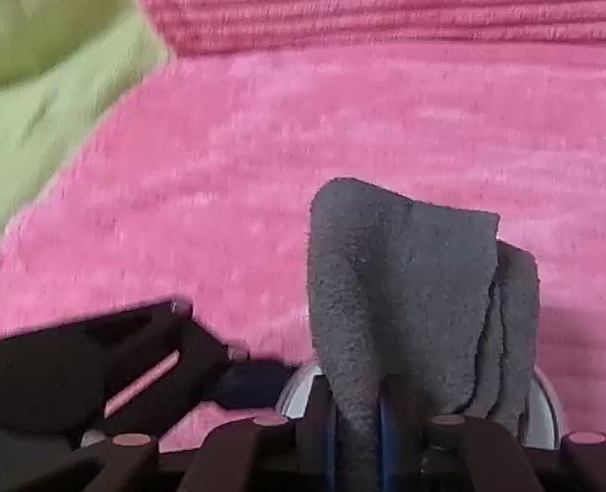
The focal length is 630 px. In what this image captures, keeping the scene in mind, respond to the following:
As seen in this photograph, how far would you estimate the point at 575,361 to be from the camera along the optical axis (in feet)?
0.821

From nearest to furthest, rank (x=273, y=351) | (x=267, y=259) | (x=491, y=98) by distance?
(x=273, y=351), (x=267, y=259), (x=491, y=98)

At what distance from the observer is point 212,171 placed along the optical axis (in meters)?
0.432

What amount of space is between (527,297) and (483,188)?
0.189 meters

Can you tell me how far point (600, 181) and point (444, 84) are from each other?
14.7cm

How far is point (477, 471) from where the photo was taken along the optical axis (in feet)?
0.258

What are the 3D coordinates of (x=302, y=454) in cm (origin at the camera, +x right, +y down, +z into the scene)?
(-0.1, 3.3, 9.8)

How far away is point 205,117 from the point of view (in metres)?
0.489

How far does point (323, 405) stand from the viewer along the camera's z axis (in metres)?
0.118

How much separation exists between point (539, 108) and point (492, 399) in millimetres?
284

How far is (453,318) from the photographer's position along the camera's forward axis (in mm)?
155

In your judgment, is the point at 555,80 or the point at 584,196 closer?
the point at 584,196

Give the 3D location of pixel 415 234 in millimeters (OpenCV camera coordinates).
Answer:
(29, -3, 166)

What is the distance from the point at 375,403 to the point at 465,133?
292 millimetres

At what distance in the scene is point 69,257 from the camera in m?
0.410

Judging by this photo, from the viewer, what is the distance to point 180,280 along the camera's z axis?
360mm

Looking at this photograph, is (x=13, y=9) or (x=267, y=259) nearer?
(x=267, y=259)

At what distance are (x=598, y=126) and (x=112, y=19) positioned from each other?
0.443 meters

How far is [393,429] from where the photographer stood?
107mm

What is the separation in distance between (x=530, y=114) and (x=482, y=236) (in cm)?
24.7

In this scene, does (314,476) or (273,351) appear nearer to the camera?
(314,476)

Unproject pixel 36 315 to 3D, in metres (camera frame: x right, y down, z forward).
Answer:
(-0.167, 0.043, 0.375)

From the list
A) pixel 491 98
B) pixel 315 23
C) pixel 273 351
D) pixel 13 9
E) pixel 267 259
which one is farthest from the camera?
pixel 13 9
